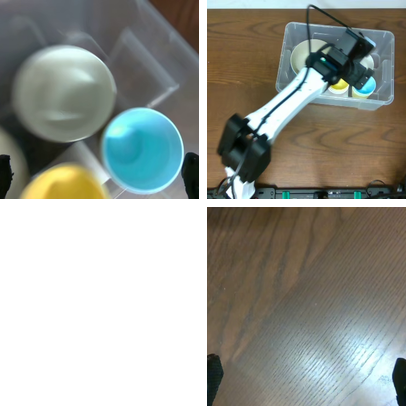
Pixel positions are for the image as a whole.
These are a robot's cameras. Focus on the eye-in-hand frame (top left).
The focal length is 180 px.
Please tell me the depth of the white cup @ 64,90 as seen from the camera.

about 233 mm

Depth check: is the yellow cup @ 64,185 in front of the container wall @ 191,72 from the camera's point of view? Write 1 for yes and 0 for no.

1

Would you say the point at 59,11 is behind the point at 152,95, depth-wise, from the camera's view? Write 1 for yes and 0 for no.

0

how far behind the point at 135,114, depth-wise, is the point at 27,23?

about 54 mm

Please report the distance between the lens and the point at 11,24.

about 214 mm

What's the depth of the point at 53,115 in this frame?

about 221 mm

